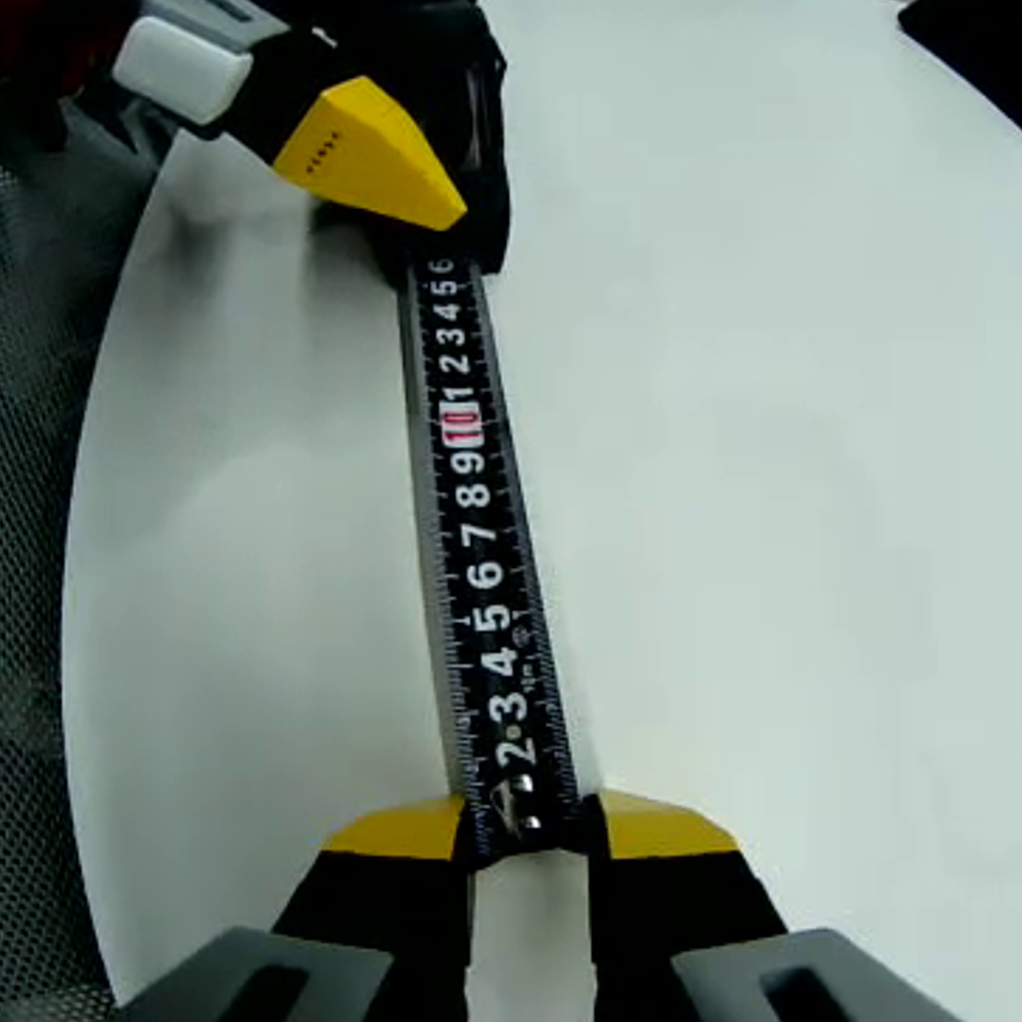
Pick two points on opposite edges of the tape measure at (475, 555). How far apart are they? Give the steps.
Real size ≈ 2.4 cm
Opposite edges: (425, 565), (531, 546)
Apparent size = √((531 − 425)² + (565 − 546)²) = 108 px
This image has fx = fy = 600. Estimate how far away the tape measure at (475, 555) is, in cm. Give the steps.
Depth = focal length × real size ÷ apparent size = 600 × 2.4 ÷ 108 = 13.3 cm
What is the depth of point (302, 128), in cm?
11.4
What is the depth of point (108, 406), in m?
0.170
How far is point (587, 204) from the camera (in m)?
0.193
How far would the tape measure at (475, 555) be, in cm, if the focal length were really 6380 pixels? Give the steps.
Depth = focal length × real size ÷ apparent size = 6380 × 2.4 ÷ 108 = 141.8 cm
